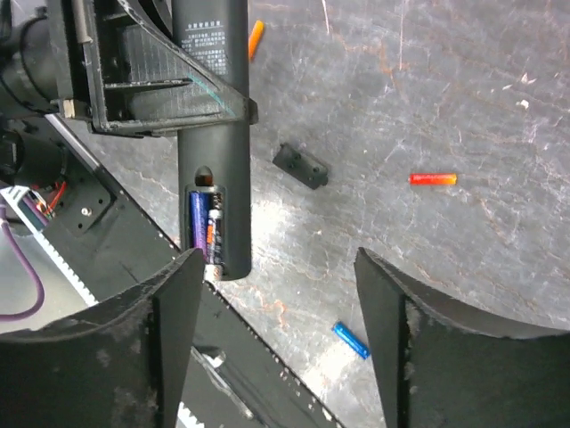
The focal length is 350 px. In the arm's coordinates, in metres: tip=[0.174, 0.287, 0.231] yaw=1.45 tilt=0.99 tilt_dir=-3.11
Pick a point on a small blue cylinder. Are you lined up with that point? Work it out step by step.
Small blue cylinder: pixel (341, 330)
Spot straight below the gripper: (326, 251)
Offset right in the picture ≈ 0.014 m
Offset up in the picture ≈ -0.079 m
Picture right, in the arm's axes = (cos(yaw), sin(yaw)) = (cos(1.45), sin(1.45)) = (0.121, 0.993)
Picture up, in the arm's axes = (-sin(yaw), cos(yaw)) = (-0.993, 0.121)
Move = offset right * picture right + offset up * picture up = 0.014 * (0.121, 0.993) + (-0.079) * (-0.993, 0.121) = (0.080, 0.004) m
Target = tip + move = (0.174, 0.287) + (0.080, 0.004) = (0.254, 0.291) m
Distance to move = sqrt(0.080^2 + 0.004^2) = 0.080 m
Lined up (within 0.02 m)? 0.080 >= 0.02, so no
